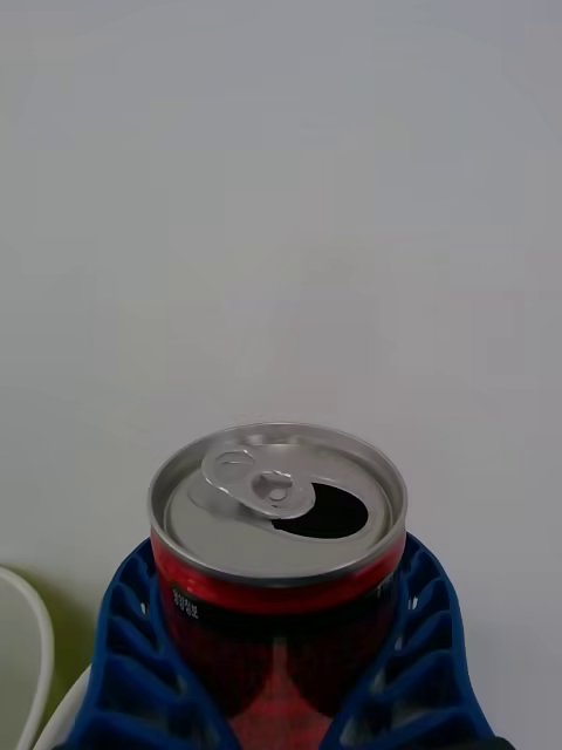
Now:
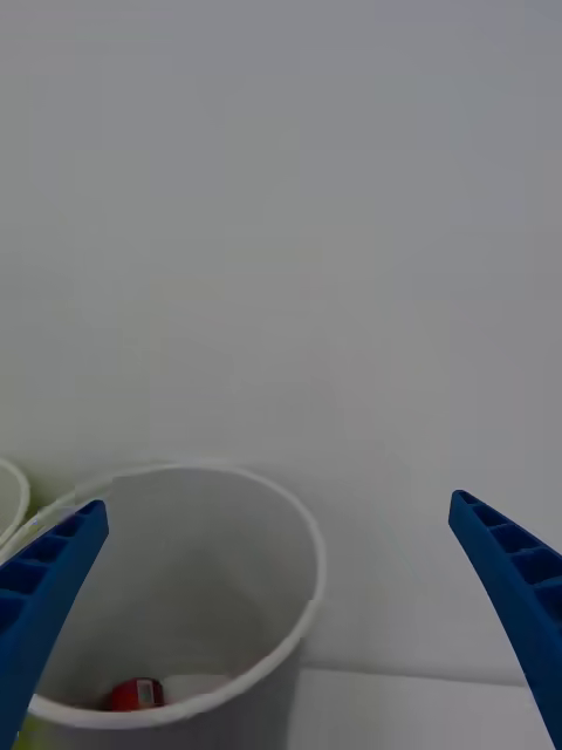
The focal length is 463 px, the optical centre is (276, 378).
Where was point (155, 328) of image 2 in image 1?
[207, 414]
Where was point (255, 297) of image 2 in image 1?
[367, 365]
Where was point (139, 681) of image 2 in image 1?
out of view
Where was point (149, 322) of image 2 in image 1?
[198, 407]
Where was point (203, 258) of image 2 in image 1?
[278, 309]
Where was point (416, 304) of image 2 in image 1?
out of view
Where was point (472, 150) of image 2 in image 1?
out of view
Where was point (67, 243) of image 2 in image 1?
[59, 296]
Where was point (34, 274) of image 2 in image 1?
[17, 344]
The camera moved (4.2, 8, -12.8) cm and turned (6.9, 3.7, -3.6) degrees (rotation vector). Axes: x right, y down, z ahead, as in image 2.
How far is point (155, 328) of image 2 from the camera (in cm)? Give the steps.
Same point in image 1: (207, 414)
Lens distortion: small
With the camera's turn undone = (207, 414) rotated by (-6.9, -3.7, 3.6) degrees = (171, 466)
Disparity in y = 466 − 328 = 138 px
Pixels from centre = 466 − 378 = 88 px
Depth = (focal length × move down − pixels from centre × move ahead) ÷ disparity = (463 × 8 − 88 × (-12.8)) ÷ 138 = (3704 − (-1126.4)) ÷ 138 = 4830.4 ÷ 138 = 35.0 cm
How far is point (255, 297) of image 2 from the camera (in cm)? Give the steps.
Same point in image 1: (367, 365)
Lens distortion: small
With the camera's turn undone = (367, 365) rotated by (-6.9, -3.7, 3.6) degrees = (336, 425)
Disparity in y = 425 − 297 = 128 px
Pixels from centre = 425 − 378 = 47 px
Depth = (focal length × move down − pixels from centre × move ahead) ÷ disparity = (463 × 8 − 47 × (-12.8)) ÷ 128 = (3704 − (-601.6)) ÷ 128 = 4305.6 ÷ 128 = 33.6 cm
